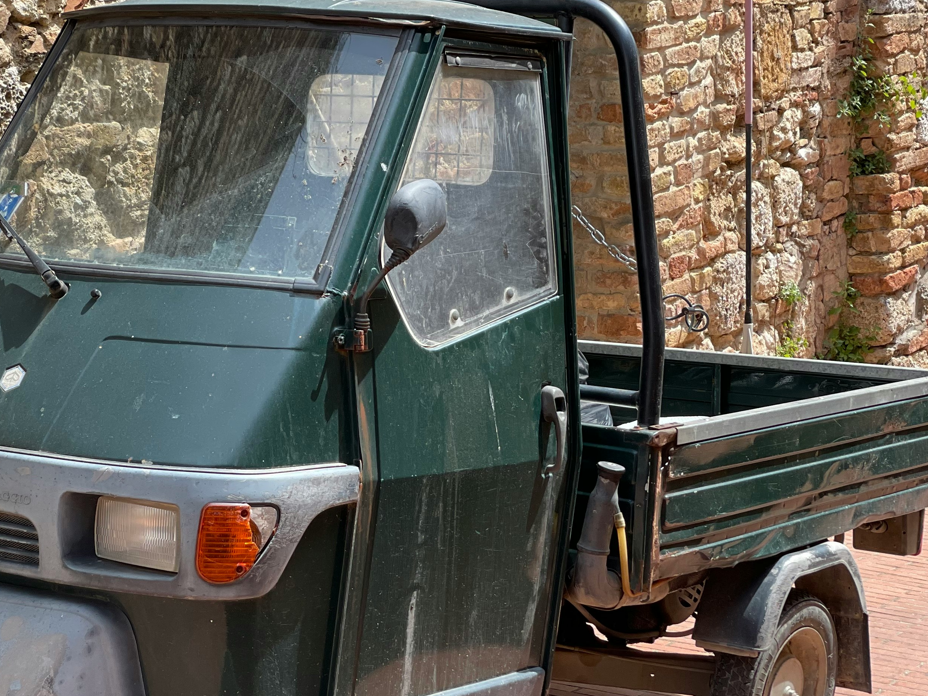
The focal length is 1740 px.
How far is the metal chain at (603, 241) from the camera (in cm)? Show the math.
Edge pixels: (570, 209), (636, 270)
Actual size ~ 27.1 cm
Size in pixels = sqrt((636 - 570)**2 + (270 - 209)**2) = 90 px
Distance from the camera = focal length * actual size / size in pixels = 1740 * 27.1 / 90 = 523.9 cm
